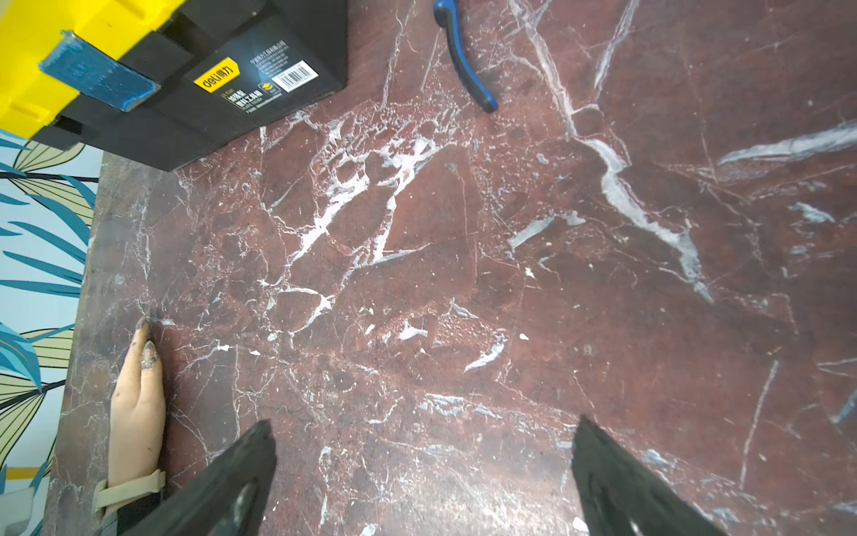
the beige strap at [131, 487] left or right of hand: left
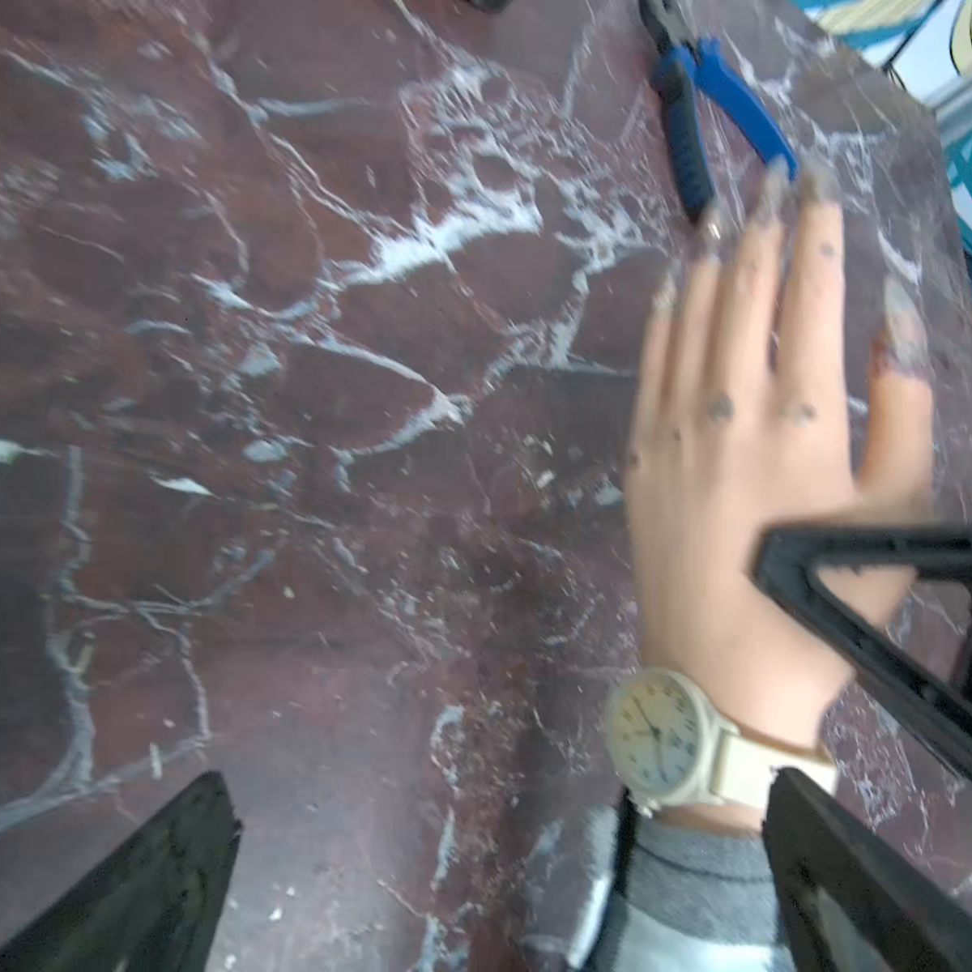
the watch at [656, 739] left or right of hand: right
